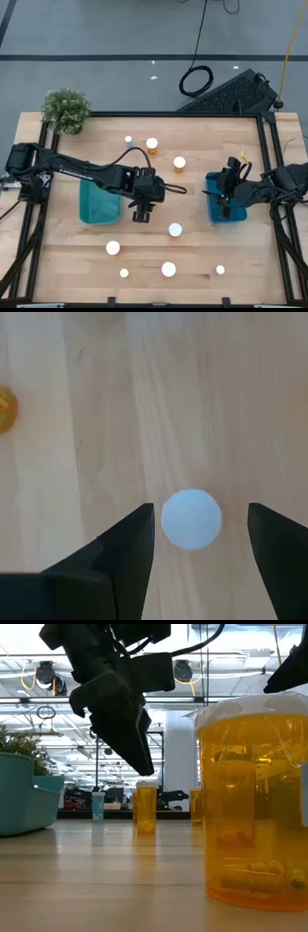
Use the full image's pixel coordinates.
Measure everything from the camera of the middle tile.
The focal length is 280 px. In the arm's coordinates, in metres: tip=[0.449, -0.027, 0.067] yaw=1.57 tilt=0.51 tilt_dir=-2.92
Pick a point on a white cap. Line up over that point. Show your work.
White cap: pixel (192, 518)
Where the gripper would land: (204, 516)
Offset right in the picture ≈ -0.005 m
Offset up in the picture ≈ -0.001 m
Picture right, in the arm's axes = (cos(yaw), sin(yaw)) = (cos(1.57), sin(1.57)) = (0.001, 1.000)
Picture up, in the arm's axes = (-sin(yaw), cos(yaw)) = (-1.000, 0.001)
Move = offset right × picture right + offset up × picture up = -0.005 × (0.001, 1.000) + (-0.001) × (-1.000, 0.001) = (0.001, -0.005) m
New position = tip + move = (0.449, -0.027) + (0.001, -0.005) = (0.450, -0.032) m
Distance to move = √(0.001² + (-0.005)²) = 0.005 m
Lined up before moving (within 0.02 m)? 0.005 < 0.02, so yes
